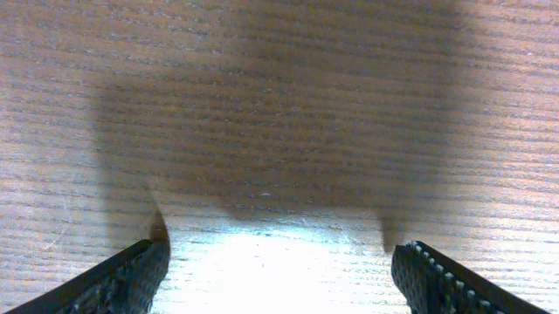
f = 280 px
The scene depth at the spot at pixel x=2, y=75 is 79 millimetres.
The scene depth at the spot at pixel x=460, y=255 is 106 millimetres.
The scene depth at the spot at pixel x=189, y=165 is 89 millimetres.
The scene depth at the spot at pixel x=214, y=238 is 96 millimetres.
The scene depth at the spot at pixel x=541, y=233 is 107 millimetres.
The scene depth at the spot at pixel x=432, y=86 is 90 millimetres.
